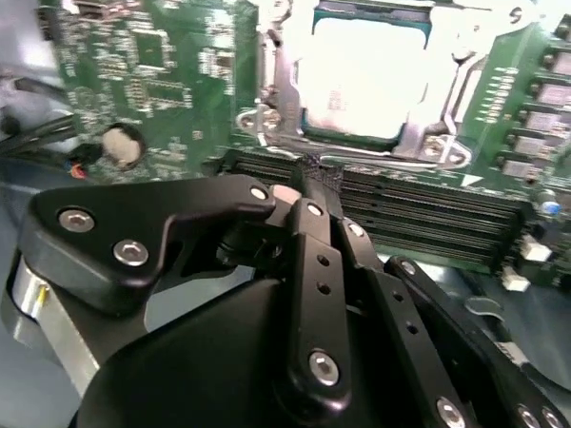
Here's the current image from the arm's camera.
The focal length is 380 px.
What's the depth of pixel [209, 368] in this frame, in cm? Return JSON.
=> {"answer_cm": 6.2}
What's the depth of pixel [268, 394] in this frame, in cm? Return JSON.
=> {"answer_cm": 6.3}
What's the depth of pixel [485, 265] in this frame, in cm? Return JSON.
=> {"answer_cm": 18.9}
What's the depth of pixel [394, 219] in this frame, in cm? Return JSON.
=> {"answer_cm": 18.6}
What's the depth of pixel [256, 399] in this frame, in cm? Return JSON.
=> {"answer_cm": 6.1}
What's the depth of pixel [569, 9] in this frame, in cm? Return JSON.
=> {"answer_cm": 12.2}
